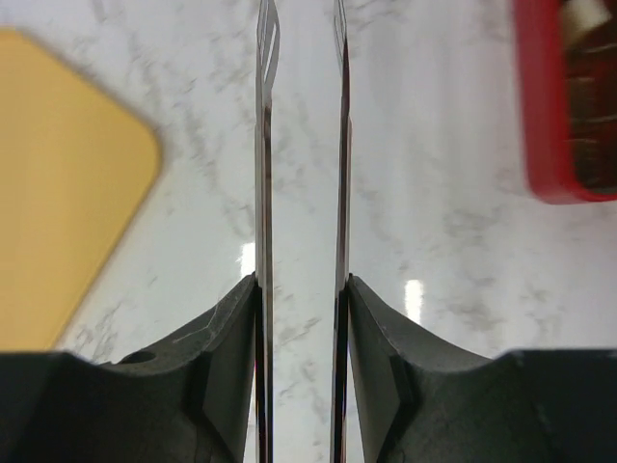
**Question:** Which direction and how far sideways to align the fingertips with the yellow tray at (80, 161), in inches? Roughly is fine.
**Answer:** 8 in left

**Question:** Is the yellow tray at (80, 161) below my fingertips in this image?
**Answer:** no

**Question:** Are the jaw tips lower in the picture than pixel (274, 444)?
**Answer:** no

